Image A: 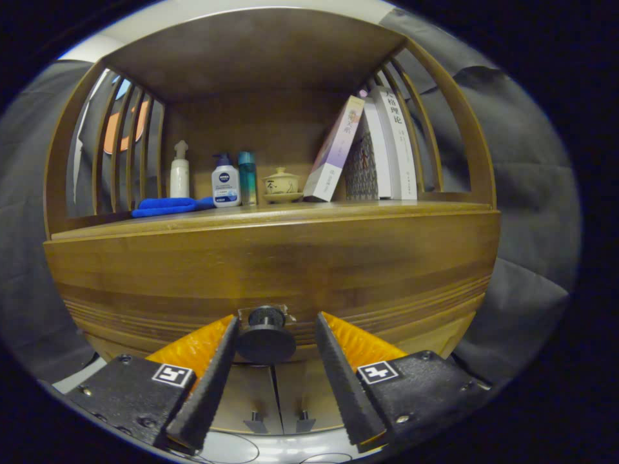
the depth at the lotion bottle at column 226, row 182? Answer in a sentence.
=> The distance from the camera to the lotion bottle at column 226, row 182 is 40.7 centimeters.
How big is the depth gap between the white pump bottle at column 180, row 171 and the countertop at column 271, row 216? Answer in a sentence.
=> Relative to the countertop at column 271, row 216, the white pump bottle at column 180, row 171 is further back by 24.8 centimeters.
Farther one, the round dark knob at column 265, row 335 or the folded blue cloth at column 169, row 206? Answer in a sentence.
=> In this photo, of the round dark knob at column 265, row 335 and the folded blue cloth at column 169, row 206, the more distant one is the folded blue cloth.
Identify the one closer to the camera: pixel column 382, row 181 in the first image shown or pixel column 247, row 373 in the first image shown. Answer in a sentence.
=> Between pixel column 247, row 373 in the first image shown and pixel column 382, row 181 in the first image shown, the nearer to the camera turns out to be pixel column 247, row 373 in the first image shown.
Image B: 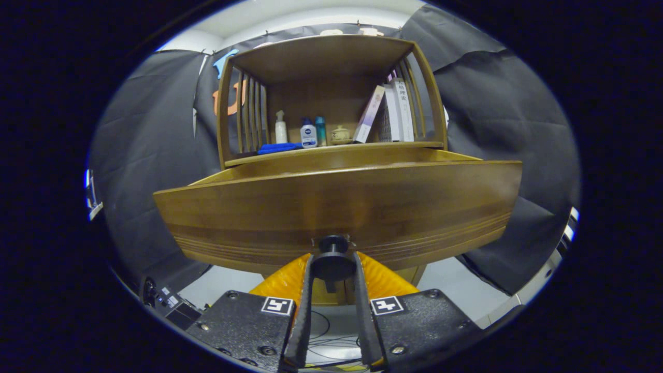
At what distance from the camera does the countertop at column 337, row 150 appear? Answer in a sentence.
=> Relative to the camera, the countertop at column 337, row 150 sits at a depth of 33.2 centimeters.
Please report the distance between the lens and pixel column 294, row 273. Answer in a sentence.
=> Pixel column 294, row 273 has a depth from the camera of 10.6 centimeters.
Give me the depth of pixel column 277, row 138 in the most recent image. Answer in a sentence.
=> Looking through the camera, pixel column 277, row 138 in the most recent image is about 60.0 centimeters away.
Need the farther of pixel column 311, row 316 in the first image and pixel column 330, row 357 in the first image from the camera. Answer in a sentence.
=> Between pixel column 311, row 316 in the first image and pixel column 330, row 357 in the first image, the more distant from the lens is pixel column 311, row 316 in the first image.
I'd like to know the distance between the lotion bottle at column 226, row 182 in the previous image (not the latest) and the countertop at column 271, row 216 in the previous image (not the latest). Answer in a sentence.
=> The segment joining the lotion bottle at column 226, row 182 in the previous image (not the latest) and the countertop at column 271, row 216 in the previous image (not the latest) has a length of 33.1 centimeters.
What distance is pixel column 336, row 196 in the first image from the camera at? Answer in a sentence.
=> Pixel column 336, row 196 in the first image sits 49.2 centimeters from the camera.
